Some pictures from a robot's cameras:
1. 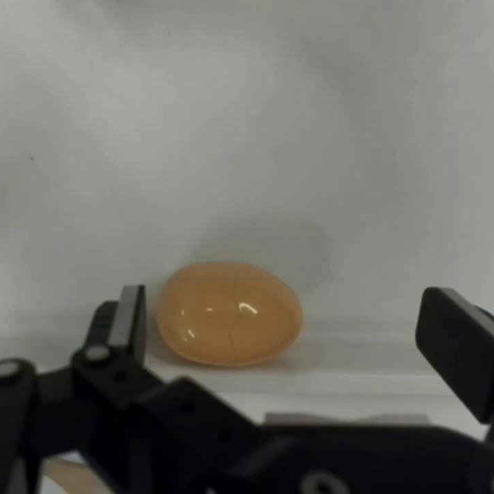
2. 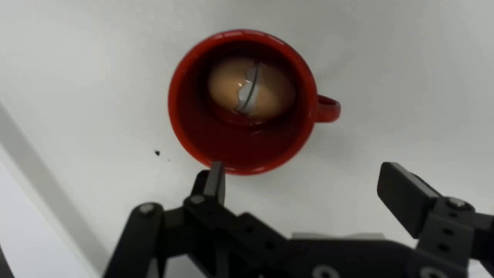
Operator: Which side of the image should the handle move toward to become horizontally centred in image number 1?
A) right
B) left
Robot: A)
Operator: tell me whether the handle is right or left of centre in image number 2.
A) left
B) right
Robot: B)
